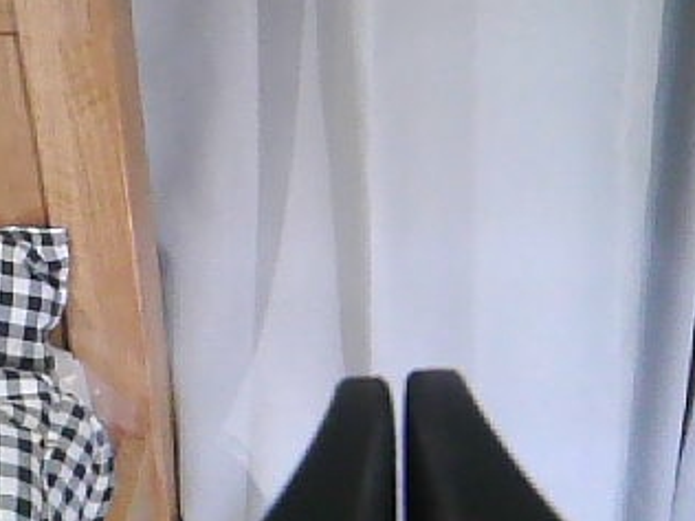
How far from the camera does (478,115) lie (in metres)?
0.849

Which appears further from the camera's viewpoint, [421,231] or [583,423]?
[583,423]

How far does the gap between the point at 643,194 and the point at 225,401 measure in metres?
0.392

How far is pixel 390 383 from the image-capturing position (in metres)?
0.889

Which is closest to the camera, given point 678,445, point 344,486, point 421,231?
point 344,486

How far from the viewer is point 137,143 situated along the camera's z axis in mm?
787

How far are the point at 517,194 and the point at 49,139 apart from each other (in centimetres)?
36.5

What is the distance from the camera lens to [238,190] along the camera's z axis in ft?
2.935

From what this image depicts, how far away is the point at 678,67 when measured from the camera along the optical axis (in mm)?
926

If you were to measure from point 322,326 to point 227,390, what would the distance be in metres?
0.102

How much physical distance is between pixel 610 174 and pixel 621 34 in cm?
11.6

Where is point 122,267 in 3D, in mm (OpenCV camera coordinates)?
(-164, 4, 807)

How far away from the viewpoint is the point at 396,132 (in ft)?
2.674

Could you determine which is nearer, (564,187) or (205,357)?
(564,187)

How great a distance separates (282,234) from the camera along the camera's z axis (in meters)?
0.908

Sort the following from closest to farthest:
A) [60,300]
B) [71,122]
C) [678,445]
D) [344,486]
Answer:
[344,486] < [71,122] < [60,300] < [678,445]

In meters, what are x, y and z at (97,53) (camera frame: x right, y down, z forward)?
(-0.164, -0.136, 0.717)

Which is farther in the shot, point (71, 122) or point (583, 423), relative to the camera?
point (583, 423)

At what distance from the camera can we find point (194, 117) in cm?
86.9

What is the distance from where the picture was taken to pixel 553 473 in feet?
3.240

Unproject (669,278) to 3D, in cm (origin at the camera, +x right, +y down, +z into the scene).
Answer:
(30.7, 1.7, 103.4)

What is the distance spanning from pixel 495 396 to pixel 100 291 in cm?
35.5

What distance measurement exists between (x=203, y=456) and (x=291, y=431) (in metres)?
0.078
